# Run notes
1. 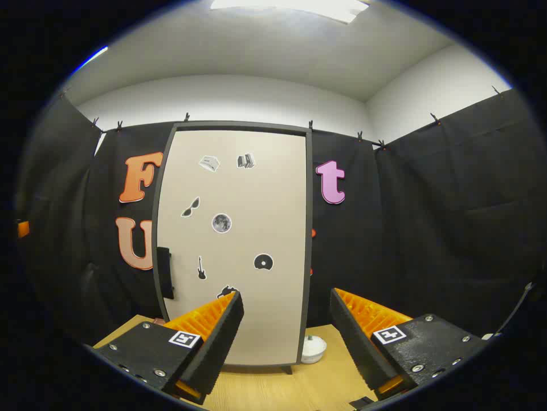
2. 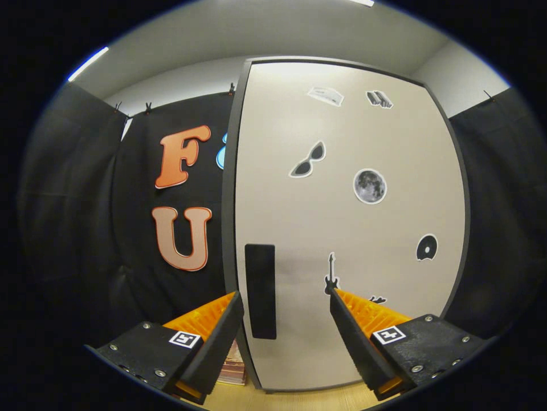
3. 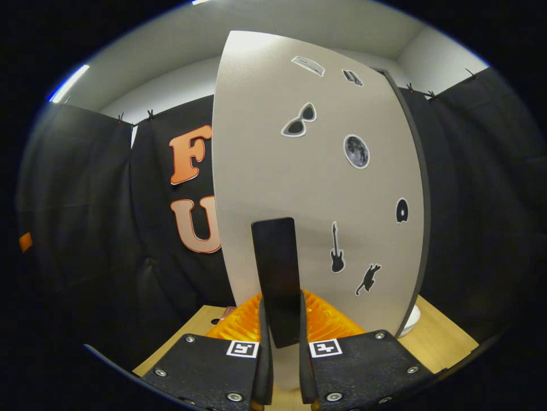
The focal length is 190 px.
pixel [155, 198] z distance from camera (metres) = 0.894
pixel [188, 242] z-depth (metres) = 0.867
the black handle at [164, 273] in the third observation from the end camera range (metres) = 0.327
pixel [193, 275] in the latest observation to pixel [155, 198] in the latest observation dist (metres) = 0.541
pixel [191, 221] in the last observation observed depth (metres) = 0.863
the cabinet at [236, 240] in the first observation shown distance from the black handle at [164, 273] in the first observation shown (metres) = 0.190
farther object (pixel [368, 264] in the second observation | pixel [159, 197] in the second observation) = pixel [159, 197] in the second observation
